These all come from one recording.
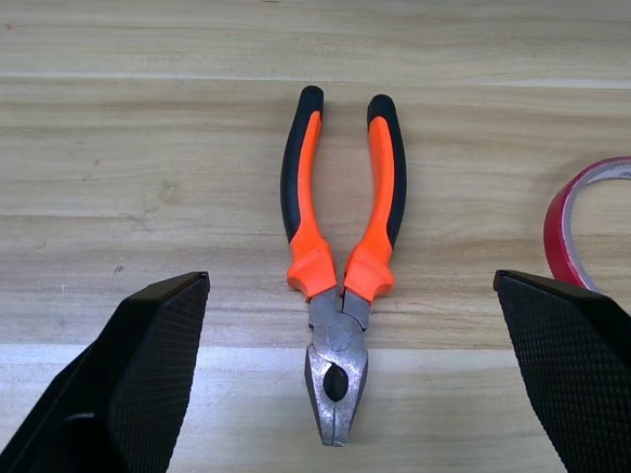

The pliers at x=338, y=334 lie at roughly six inches from the camera.
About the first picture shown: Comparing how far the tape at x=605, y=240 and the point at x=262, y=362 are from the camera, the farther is the tape at x=605, y=240.
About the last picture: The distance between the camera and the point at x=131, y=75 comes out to nine inches.
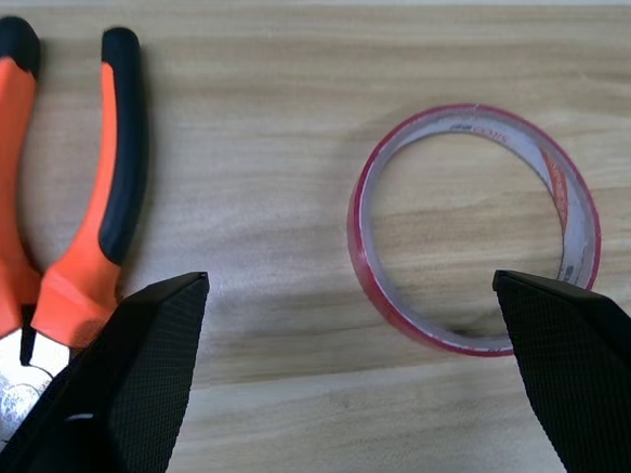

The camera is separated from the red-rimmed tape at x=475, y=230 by six inches.
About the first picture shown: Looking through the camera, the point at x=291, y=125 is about nine inches away.
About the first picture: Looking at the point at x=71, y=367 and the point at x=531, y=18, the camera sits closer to the point at x=71, y=367.
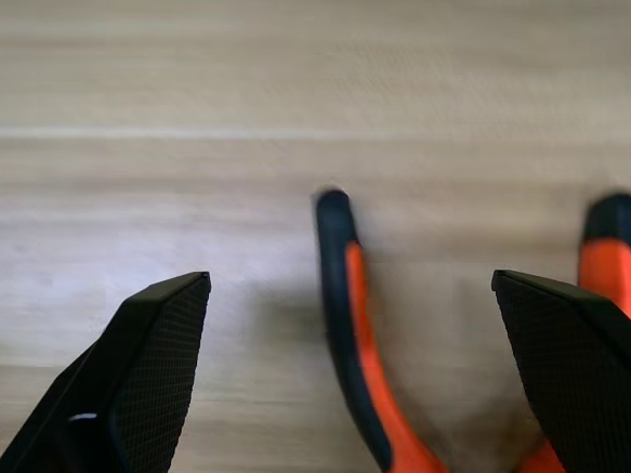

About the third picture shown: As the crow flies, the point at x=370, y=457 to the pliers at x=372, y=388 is one inch.
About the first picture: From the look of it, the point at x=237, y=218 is eight inches from the camera.
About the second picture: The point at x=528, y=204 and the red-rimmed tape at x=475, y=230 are one inch apart.
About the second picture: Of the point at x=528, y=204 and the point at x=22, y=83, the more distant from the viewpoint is the point at x=528, y=204.
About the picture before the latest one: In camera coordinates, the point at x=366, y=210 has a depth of six inches.
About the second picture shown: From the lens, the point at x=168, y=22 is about six inches away.
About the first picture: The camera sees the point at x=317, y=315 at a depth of seven inches.
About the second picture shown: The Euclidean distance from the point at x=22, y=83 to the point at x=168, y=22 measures two inches.
